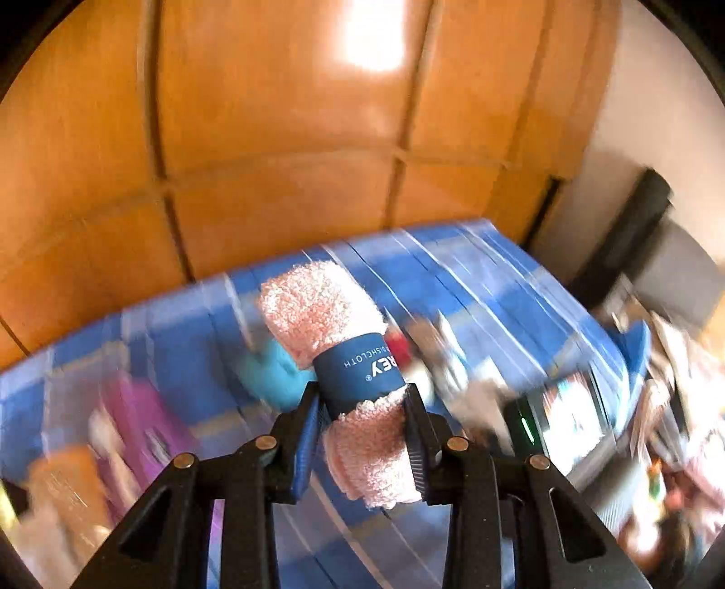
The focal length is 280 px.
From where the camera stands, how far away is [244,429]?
0.813 ft

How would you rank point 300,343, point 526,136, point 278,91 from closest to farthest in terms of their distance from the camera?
point 300,343, point 278,91, point 526,136

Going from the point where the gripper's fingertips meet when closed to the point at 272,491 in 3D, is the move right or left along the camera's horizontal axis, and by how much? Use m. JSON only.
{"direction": "left", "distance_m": 0.024}

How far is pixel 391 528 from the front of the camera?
0.668 feet

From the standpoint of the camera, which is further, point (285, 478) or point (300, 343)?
point (300, 343)

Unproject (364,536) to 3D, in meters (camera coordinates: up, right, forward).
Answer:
(-0.200, 0.004, 0.195)

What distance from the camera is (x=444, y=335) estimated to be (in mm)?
328

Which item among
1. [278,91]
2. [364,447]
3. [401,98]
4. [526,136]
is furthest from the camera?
[526,136]

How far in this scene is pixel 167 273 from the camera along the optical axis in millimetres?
345

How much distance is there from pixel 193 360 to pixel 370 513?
0.839 feet

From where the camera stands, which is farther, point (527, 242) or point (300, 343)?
point (527, 242)

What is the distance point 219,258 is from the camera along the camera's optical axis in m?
0.386

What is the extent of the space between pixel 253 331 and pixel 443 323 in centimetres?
24.1

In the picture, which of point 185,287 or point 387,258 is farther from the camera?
point 387,258

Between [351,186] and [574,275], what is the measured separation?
1265 mm

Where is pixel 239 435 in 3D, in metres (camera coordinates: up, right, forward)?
(-0.119, -0.121, 0.243)

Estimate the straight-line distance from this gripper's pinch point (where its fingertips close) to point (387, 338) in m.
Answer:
0.186

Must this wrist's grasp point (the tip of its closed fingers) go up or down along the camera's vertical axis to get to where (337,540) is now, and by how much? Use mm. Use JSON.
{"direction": "down", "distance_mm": 165}

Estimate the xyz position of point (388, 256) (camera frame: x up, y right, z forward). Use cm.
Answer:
(10.4, 4.8, 47.1)

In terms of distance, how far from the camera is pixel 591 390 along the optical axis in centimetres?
15.6

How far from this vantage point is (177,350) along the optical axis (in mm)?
288

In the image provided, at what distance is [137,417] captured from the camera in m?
0.220

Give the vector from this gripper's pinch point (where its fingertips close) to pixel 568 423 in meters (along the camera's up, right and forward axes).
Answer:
(-0.039, 0.144, 0.013)

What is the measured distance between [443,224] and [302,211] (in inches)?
13.45

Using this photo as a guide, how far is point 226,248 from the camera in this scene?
383 mm

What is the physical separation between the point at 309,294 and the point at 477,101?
1.840 ft

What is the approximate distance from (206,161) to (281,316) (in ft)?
0.932
